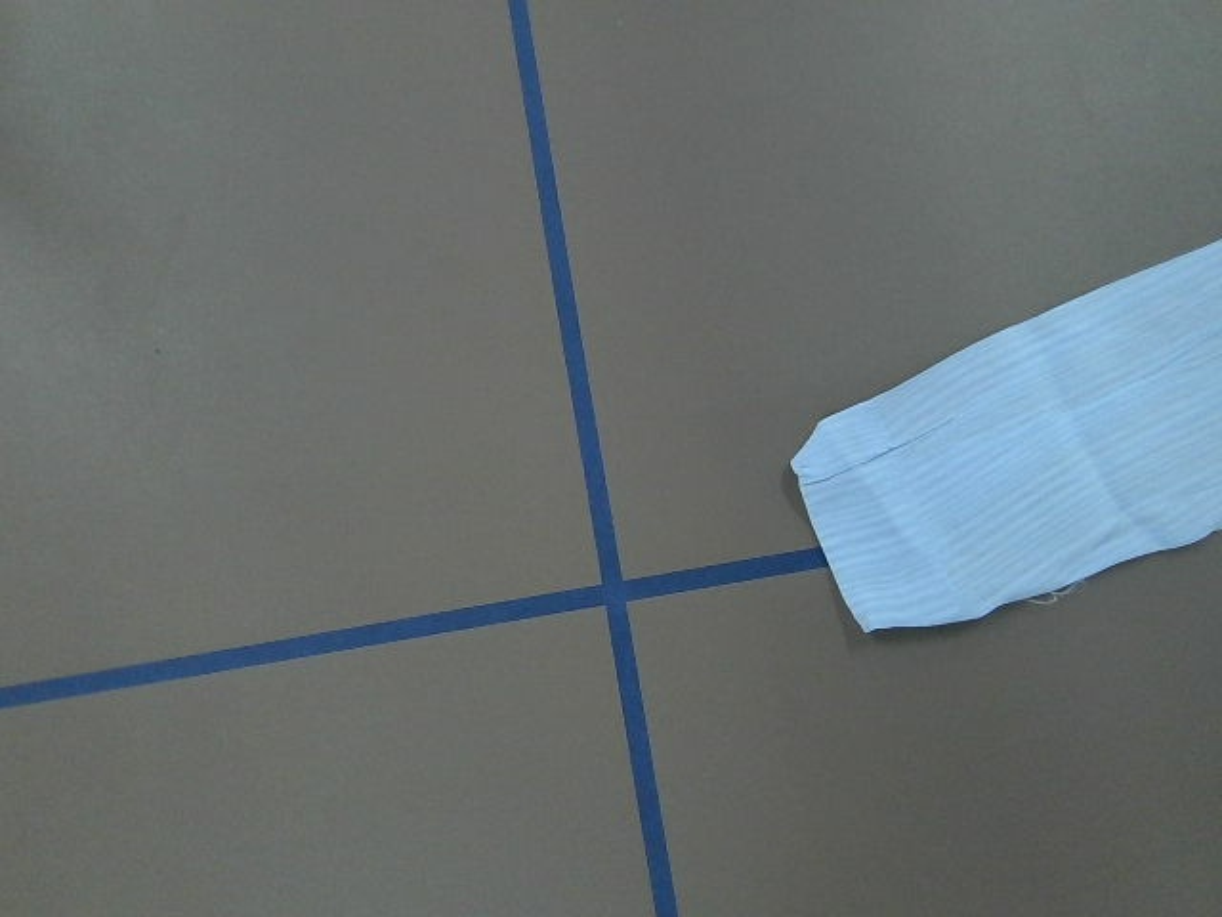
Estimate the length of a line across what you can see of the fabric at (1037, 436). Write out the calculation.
Physical span ≈ 12.2 cm
Edges: (997, 332), (1091, 572)
Span in pixels = sqrt((1091 - 997)^2 + (572 - 332)^2) = 258 px
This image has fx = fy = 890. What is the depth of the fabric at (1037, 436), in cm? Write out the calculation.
Distance from the camera = focal length * physical span / span in pixels = 890 * 12.2 / 258 = 42.1 cm
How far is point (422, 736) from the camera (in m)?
0.418
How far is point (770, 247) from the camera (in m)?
0.450
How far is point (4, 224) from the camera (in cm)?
46.8
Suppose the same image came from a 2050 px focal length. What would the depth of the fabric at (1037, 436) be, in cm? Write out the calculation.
Distance from the camera = focal length * physical span / span in pixels = 2050 * 12.2 / 258 = 96.9 cm
